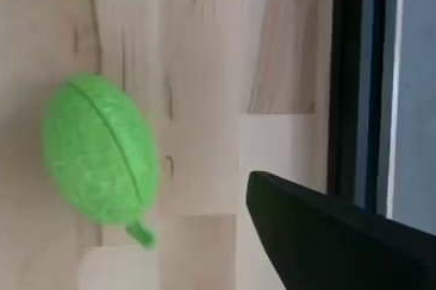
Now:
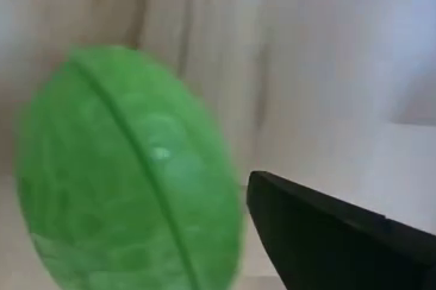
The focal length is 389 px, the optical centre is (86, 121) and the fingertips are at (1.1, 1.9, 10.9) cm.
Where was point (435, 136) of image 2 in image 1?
[270, 120]
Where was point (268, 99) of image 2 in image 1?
[174, 104]
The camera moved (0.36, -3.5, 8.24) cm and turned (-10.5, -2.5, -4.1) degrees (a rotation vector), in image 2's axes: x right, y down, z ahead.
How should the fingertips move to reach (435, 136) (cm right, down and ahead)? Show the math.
Match in image 1: (270, 120)
Lens distortion: small
Corrected for the turn = (270, 120) rotated by (10.5, 2.5, 4.1) degrees = (296, 62)
Parallax in x = 296 - 435 = -139 px
Pixels from centre = 296 - 86 = 210 px
Depth = (focal length * move right - pixels from centre * move ahead) / parallax = (389 * 0.36 - 210 * 8.24) / (-139) = (140.04 - 1730.4) / (-139) = -1590.36 / (-139) = 11.4 cm
Right of the camera ~ 10.4 cm
Down from the camera ~ 0.5 cm
From the fingertips = (right, down, depth) - fingertips = (10.4, 0.5, 11.4) - (1.1, 1.9, 10.9) = (9.3, -1.4, 0.5) cm
Between the fingers? no
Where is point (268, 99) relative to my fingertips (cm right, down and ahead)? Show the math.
Match in image 1: (174, 104)
Lens distortion: small
Corrected for the turn = (174, 104) rotated by (10.5, 2.5, 4.1) degrees = (198, 38)
Parallax in x = 198 - 268 = -70 px
Pixels from centre = 198 - 86 = 112 px
Depth = (focal length * move right - pixels from centre * move ahead) / parallax = (389 * 0.36 - 112 * 8.24) / (-70) = (140.04 - 922.88) / (-70) = -782.84 / (-70) = 11.2 cm
Right of the camera = (x - centre x) * depth / focal length = (268 - 86) * 11.2 / 389 = 5.2 cm
Down from the camera = (y - centre y) * depth / focal length = (99 - 121) * 11.2 / 389 = -0.6 cm
From the fingertips = (right, down, depth) - fingertips = (5.2, -0.6, 11.2) - (1.1, 1.9, 10.9) = (4.1, -2.5, 0.3) cm
Between the fingers? no
